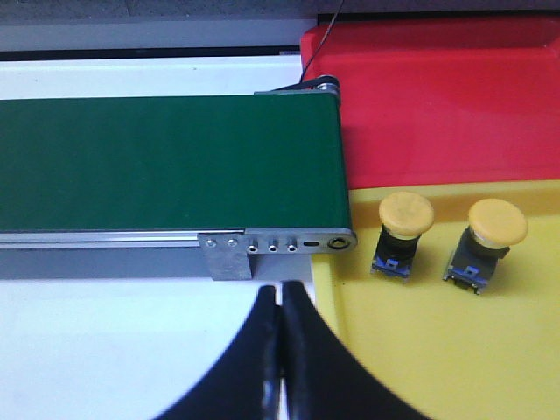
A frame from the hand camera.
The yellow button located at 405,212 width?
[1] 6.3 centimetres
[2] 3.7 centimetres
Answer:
2
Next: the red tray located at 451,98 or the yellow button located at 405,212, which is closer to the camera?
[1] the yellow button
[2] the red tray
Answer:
1
